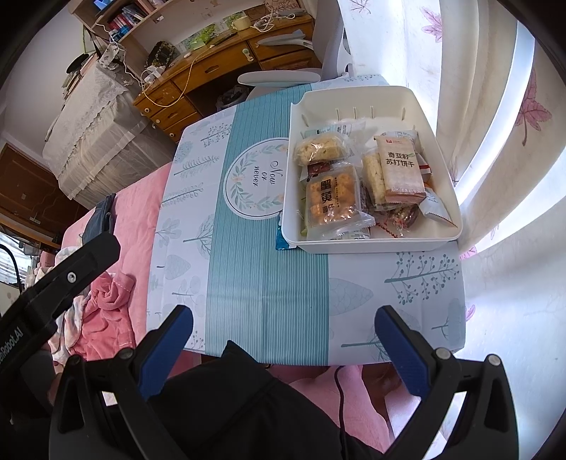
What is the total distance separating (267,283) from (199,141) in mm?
477

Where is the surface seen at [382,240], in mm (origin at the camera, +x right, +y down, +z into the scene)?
(120, -4, 244)

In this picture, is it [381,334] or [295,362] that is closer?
[381,334]

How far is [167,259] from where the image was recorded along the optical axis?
0.46m

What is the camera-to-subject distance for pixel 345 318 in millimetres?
307

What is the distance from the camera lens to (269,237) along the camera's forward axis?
0.39 metres

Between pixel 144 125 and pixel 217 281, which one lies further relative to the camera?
pixel 144 125

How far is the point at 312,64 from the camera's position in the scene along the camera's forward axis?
34.52 inches

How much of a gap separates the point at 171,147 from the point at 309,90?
137.1cm

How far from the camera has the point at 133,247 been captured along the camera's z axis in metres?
0.73

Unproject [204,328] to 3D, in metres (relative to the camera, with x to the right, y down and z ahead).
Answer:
(-0.155, 0.165, 0.378)

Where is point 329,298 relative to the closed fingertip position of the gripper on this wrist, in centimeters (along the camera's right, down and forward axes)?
(6.9, 4.9, 19.5)

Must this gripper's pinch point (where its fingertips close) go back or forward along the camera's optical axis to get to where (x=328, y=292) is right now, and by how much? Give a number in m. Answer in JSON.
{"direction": "forward", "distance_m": 0.199}

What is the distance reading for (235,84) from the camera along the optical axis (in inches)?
52.65

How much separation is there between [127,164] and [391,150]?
1.83 meters

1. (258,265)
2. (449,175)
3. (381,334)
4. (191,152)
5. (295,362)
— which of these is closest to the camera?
(381,334)

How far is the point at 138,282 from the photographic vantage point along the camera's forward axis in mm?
661

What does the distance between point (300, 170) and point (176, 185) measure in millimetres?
369

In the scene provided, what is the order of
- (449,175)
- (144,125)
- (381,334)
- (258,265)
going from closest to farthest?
(381,334) < (449,175) < (258,265) < (144,125)

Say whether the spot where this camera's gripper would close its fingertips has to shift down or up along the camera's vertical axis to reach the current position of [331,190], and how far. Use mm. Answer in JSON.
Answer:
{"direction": "up", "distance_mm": 113}

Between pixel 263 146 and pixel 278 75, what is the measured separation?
9.92 inches

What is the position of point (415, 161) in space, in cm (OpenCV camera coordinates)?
(19.6, -12.2, 26.3)

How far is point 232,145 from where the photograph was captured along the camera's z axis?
499mm

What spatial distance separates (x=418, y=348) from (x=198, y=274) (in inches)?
16.51

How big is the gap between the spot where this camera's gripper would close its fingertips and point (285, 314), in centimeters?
22.4

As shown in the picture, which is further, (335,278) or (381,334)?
(335,278)

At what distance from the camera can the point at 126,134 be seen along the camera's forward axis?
1058 mm
